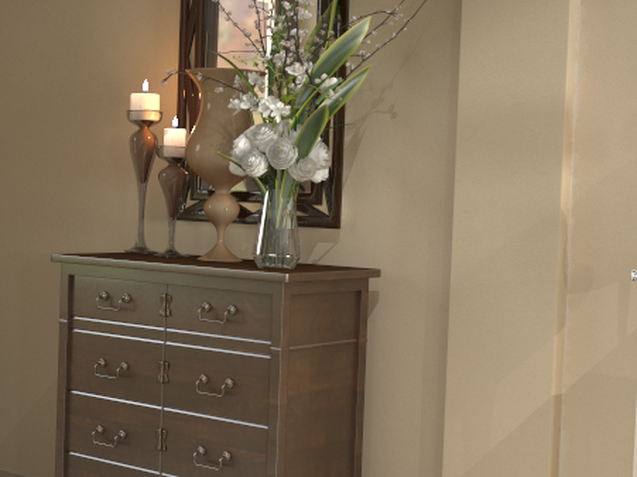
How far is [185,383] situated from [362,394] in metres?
0.48

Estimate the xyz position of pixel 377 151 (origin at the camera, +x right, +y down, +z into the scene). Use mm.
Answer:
(158, -235, 3414)

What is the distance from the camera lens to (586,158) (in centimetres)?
308

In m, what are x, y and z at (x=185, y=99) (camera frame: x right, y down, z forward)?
(-0.40, -0.42, 3.76)

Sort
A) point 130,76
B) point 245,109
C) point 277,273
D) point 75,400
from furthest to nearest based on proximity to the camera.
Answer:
point 130,76 → point 75,400 → point 245,109 → point 277,273

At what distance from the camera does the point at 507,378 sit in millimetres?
3139

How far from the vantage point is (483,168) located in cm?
317

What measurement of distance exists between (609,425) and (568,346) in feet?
0.68

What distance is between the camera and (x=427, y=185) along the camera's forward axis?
10.9 feet

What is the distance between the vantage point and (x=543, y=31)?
3083 millimetres

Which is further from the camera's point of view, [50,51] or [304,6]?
[50,51]

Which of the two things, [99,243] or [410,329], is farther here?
[99,243]

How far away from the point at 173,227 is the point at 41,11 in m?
1.08

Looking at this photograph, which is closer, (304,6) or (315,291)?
(315,291)

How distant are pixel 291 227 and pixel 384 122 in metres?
0.45

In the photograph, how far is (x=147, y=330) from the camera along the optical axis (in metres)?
3.30

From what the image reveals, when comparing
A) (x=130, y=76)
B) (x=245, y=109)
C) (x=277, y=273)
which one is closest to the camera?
(x=277, y=273)

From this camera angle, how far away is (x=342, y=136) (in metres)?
3.44

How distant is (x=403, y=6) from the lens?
337cm

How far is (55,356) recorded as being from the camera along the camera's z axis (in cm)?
413

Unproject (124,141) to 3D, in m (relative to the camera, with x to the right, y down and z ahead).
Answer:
(-0.62, -0.31, 3.94)

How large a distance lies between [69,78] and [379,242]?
1.31 metres

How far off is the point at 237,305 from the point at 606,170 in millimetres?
944
